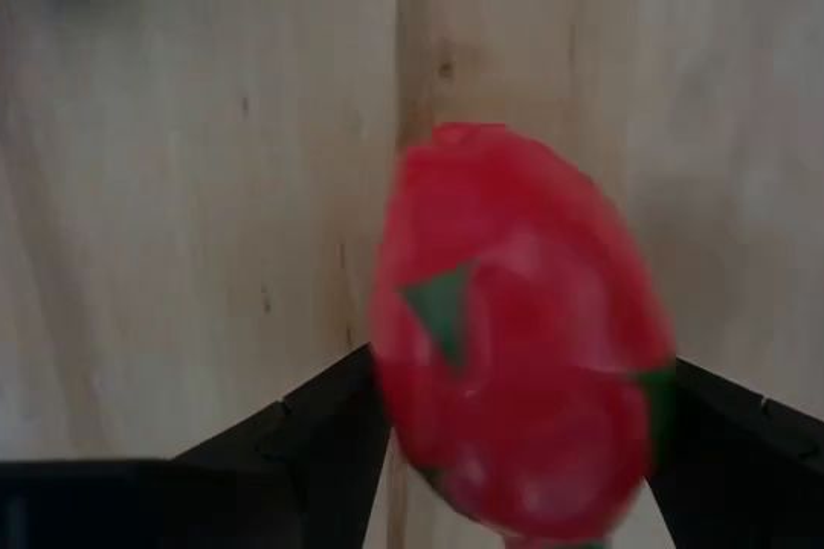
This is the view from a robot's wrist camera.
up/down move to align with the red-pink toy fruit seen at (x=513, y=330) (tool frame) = Up: 2.6 cm.
